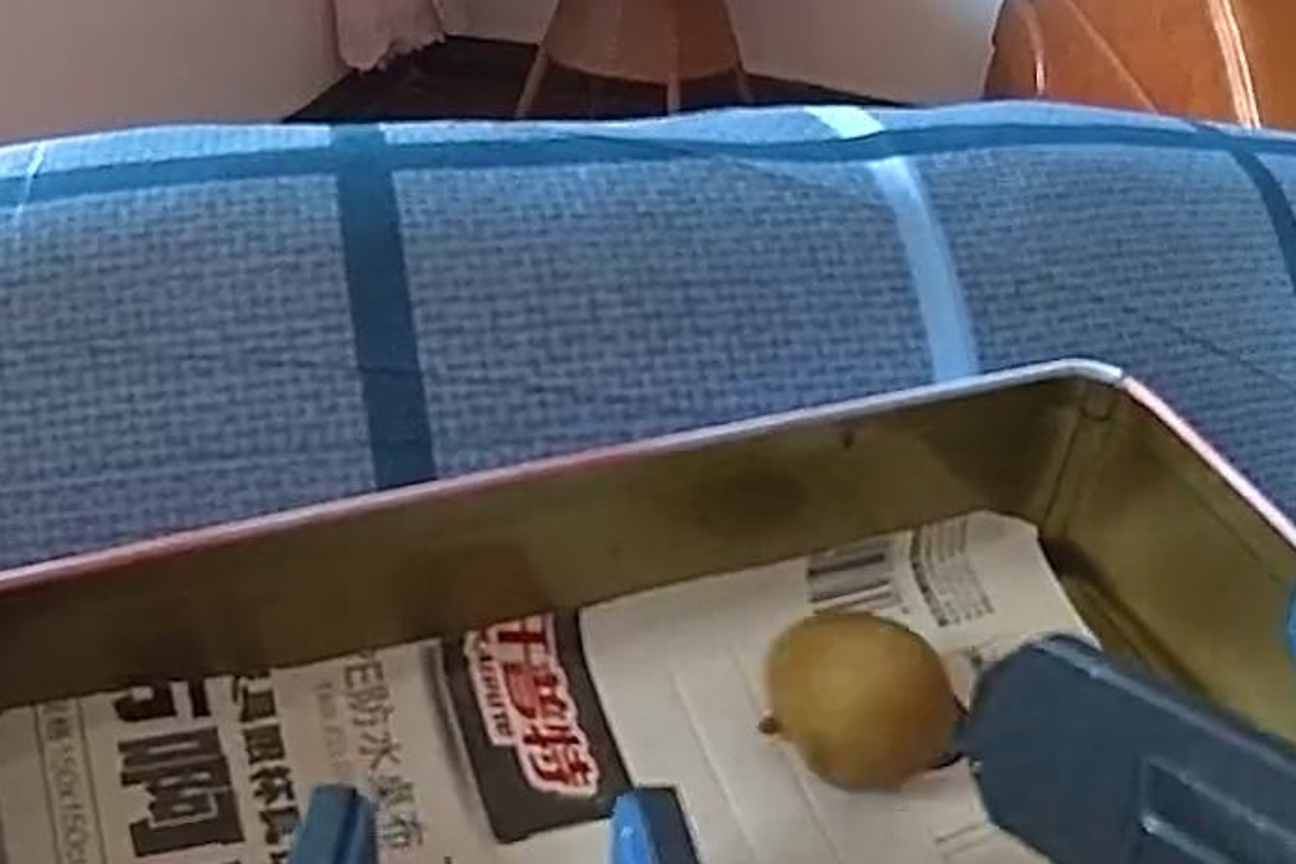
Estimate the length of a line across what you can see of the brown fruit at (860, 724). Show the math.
Physical size ~ 2.7 cm
Edges: (857, 789), (867, 615)
Apparent size = sqrt((867 - 857)**2 + (789 - 615)**2) = 174 px
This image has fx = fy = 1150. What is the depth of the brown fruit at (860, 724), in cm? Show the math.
Distance from the camera = focal length * physical size / apparent size = 1150 * 2.7 / 174 = 17.8 cm
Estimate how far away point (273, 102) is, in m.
2.03
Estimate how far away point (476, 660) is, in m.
0.18
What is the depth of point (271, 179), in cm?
20.1
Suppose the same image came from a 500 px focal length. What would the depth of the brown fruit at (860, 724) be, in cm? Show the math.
Distance from the camera = focal length * physical size / apparent size = 500 * 2.7 / 174 = 7.8 cm
